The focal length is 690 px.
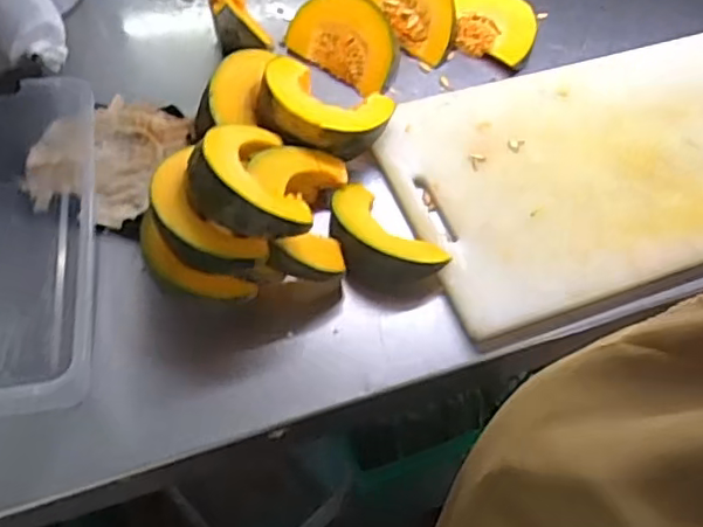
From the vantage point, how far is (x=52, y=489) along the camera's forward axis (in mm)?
473

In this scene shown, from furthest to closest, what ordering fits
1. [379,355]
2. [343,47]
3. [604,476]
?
[343,47]
[379,355]
[604,476]

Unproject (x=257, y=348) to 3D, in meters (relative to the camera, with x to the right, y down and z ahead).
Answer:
(-0.071, 0.065, 0.534)

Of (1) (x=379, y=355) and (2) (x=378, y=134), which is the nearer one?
(1) (x=379, y=355)

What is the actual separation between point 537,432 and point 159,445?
0.30 metres

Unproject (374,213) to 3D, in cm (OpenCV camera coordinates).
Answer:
(2.0, -4.4, 59.3)

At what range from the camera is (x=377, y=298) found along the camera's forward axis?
558 mm

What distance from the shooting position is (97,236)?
1.886 feet

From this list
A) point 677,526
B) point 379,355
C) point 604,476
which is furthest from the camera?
point 379,355

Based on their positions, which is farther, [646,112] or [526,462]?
[646,112]

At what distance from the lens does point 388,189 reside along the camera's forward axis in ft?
2.06

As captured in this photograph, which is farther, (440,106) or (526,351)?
(440,106)

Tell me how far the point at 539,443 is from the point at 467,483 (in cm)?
4.2

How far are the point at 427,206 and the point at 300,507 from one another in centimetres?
40.8

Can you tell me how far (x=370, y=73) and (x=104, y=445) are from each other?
0.42m

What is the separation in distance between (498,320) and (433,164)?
16.4 cm

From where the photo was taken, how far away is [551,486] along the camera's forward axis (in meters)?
0.25

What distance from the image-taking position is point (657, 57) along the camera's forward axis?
729 millimetres

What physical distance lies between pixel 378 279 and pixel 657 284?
9.54 inches

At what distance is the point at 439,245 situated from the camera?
57.6 cm

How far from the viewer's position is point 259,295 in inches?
21.73

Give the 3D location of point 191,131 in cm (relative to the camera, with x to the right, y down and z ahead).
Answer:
(-14.6, -12.1, 63.5)

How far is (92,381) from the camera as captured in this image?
50.3 centimetres
